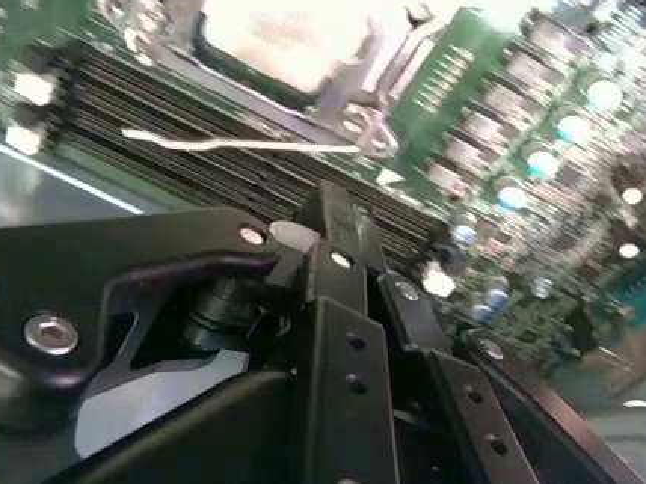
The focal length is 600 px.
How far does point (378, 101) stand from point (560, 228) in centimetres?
8.2

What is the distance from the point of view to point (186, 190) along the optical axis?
0.723ft

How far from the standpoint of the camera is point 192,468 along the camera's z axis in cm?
6.7

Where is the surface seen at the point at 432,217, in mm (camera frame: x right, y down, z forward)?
(39, -9, 218)

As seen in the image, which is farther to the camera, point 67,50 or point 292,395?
point 67,50

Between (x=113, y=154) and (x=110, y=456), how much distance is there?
168 mm

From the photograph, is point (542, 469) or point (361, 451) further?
point (542, 469)

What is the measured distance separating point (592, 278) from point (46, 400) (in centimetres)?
20.9

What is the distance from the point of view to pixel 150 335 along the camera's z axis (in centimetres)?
10.1

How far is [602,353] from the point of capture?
215mm

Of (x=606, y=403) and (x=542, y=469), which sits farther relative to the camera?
(x=606, y=403)

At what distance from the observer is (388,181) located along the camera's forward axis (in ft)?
0.69

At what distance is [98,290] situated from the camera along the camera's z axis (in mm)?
78

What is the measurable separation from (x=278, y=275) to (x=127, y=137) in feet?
0.40

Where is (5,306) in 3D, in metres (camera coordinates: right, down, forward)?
(-0.037, 0.008, 0.068)

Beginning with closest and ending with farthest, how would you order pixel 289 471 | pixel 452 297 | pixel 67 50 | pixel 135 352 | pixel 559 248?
pixel 289 471
pixel 135 352
pixel 67 50
pixel 559 248
pixel 452 297

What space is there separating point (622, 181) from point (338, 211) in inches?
4.14

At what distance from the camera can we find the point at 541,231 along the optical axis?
0.713 ft

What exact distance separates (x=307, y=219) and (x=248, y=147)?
0.07m

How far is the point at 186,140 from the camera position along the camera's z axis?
0.681ft

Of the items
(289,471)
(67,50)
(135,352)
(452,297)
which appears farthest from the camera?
(452,297)

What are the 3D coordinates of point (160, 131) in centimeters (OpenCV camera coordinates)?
(-5.7, -3.8, 20.6)

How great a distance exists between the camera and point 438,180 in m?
0.20
